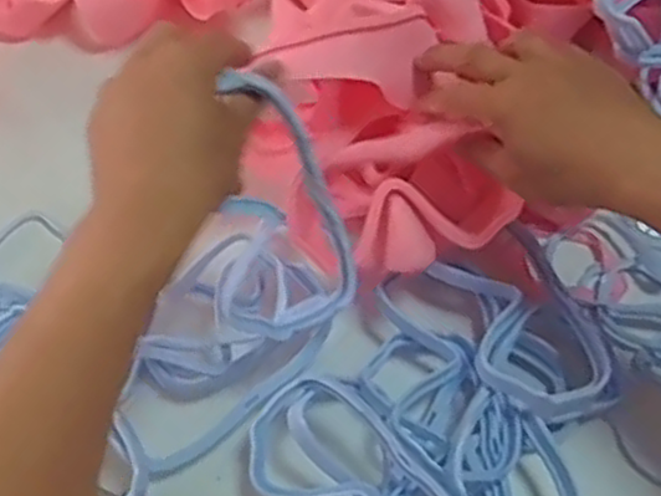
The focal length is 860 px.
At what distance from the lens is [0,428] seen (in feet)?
0.99

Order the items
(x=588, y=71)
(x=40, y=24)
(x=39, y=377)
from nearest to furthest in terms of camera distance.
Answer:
(x=39, y=377) → (x=588, y=71) → (x=40, y=24)

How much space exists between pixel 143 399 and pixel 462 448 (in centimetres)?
19.5

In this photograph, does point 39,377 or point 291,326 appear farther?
point 291,326

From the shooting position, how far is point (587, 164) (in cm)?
44.1

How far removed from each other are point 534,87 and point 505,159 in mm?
42

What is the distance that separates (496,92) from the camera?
48.1cm

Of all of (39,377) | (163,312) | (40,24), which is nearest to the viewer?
(39,377)

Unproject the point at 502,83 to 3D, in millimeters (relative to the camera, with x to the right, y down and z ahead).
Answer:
(92, -88, 483)

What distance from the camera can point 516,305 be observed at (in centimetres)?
53.2

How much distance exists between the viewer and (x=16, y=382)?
31.3 cm

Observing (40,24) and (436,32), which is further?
(40,24)

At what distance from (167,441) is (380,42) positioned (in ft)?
0.90

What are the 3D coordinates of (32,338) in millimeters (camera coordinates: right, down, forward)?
(-115, 35, 323)

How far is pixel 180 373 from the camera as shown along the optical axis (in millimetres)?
514

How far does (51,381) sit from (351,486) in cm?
21.2

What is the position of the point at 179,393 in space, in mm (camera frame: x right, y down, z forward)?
(-93, 90, 523)

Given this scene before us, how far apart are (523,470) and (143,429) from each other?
0.23 m

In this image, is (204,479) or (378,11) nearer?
(204,479)

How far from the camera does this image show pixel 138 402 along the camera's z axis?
0.53 m

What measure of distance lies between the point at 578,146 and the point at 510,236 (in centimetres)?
15.2

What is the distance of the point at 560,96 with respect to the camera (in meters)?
0.46

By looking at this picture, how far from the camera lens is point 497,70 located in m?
0.49
